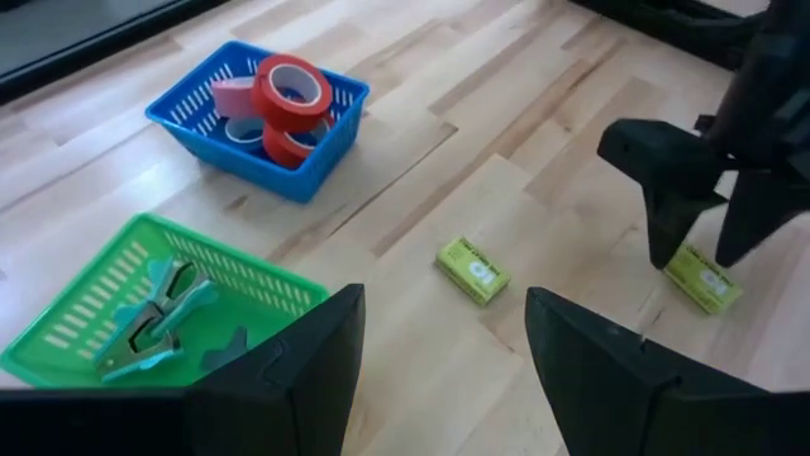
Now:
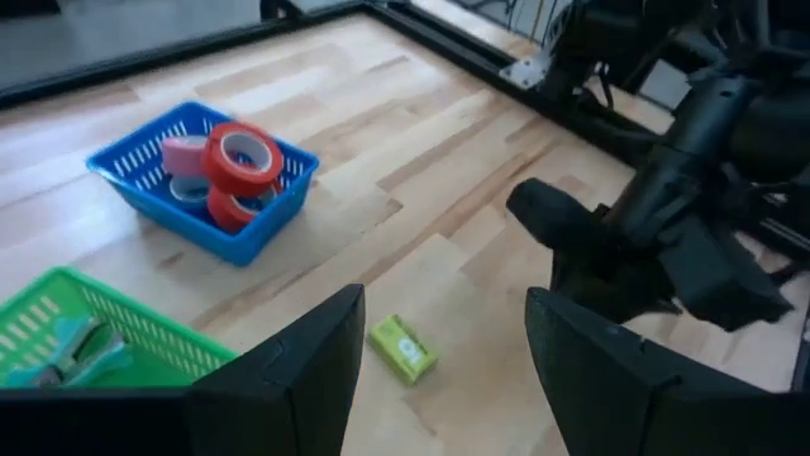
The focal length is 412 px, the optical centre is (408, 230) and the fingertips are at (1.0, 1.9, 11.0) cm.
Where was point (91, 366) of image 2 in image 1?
[183, 303]
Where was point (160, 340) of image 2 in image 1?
[241, 275]
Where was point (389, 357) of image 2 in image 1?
[460, 280]
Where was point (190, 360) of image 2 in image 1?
[270, 292]
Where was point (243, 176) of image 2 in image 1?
[295, 110]
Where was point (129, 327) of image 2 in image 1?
[211, 265]
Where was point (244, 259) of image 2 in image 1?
[305, 195]
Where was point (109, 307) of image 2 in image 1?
[190, 248]
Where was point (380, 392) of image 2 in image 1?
[454, 313]
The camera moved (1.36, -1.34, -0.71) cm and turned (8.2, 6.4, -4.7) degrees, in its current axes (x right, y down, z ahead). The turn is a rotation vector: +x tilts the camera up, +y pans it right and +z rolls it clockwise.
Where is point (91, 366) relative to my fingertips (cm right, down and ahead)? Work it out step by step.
In image 1: (183, 303)
Lens distortion: small, but there's too little parallax to triangulate reliably
Estimated depth ≈ 25.9 cm
Right of the camera ≈ -20.3 cm
Down from the camera ≈ 8.7 cm
From the fingertips = (right, down, depth) - fingertips = (-20.3, 8.7, 25.9) - (1.0, 1.9, 11.0) = (-21.3, 6.8, 14.9) cm
Between the fingers? no
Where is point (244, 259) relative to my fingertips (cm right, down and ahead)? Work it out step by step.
In image 1: (305, 195)
Lens distortion: small
Without the rotation = (305, 195) rotated by (-8.2, -6.4, 4.7) degrees = (256, 243)
Shift in y = 243 - 259 = -16 px
Pixels from centre = 243 - 230 = 13 px
Depth = (focal length × move down - pixels from centre × move ahead) / shift = (412 × (-1.34) - 13 × (-0.71)) / (-16) = (-552.08 - (-9.23)) / (-16) = -542.85 / (-16) = 33.9 cm
Right of the camera = (x - centre x) × depth / focal length = (244 - 408) × 33.9 / 412 = -13.5 cm
Down from the camera = (y - centre y) × depth / focal length = (259 - 230) × 33.9 / 412 = 2.4 cm
From the fingertips = (right, down, depth) - fingertips = (-13.5, 2.4, 33.9) - (1.0, 1.9, 11.0) = (-14.5, 0.5, 22.9) cm
Between the fingers? no
